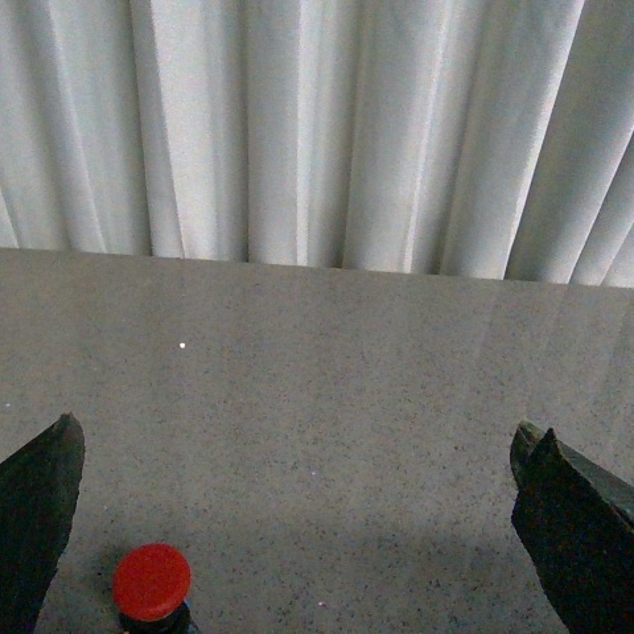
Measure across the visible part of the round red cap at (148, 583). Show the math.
Actual size ~ 3.6 cm
Edges: (114, 583), (189, 583)
Size in the image = 189 - 114 = 75 px
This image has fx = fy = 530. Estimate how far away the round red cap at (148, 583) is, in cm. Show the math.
Distance = focal length * actual size / size in the image = 530 * 3.6 / 75 = 25.4 cm
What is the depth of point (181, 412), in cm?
45.9
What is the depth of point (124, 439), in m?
0.429
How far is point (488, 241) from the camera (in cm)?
65.4
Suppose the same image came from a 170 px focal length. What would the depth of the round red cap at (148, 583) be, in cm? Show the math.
Distance = focal length * actual size / size in the image = 170 * 3.6 / 75 = 8.2 cm
